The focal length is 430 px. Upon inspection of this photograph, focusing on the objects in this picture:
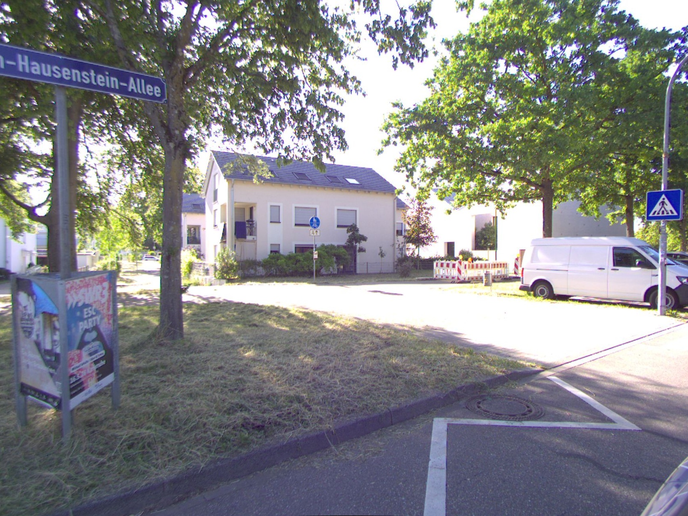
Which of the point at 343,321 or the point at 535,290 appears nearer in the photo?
the point at 343,321

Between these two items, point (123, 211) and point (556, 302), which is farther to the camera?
point (123, 211)

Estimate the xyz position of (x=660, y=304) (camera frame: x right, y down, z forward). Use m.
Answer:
(8.44, 1.20, 11.27)

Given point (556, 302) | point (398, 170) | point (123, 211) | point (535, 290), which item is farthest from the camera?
point (123, 211)

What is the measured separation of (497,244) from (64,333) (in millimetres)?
50429

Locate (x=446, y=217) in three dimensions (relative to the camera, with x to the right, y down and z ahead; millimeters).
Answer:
(14000, -5266, 57657)

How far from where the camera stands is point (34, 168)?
667 inches

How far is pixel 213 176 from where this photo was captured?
36.1 m

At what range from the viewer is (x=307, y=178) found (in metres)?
34.1

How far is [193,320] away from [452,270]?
19.6 metres

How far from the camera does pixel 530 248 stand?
14861 millimetres

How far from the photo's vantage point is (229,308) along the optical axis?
412 inches

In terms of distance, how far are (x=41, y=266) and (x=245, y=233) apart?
28.5m

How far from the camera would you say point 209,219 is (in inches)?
1485

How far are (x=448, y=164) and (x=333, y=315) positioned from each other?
1312 centimetres

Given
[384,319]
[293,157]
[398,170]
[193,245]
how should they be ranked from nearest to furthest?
[293,157], [384,319], [398,170], [193,245]

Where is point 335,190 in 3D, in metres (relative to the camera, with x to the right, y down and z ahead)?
(-0.70, -5.33, 34.89)

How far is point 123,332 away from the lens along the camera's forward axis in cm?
688

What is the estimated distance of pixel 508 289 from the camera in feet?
53.5

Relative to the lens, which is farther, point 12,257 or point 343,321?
point 12,257

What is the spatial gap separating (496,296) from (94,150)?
17556 mm

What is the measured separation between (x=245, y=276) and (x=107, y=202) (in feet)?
35.9

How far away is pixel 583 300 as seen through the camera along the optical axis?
1365 cm
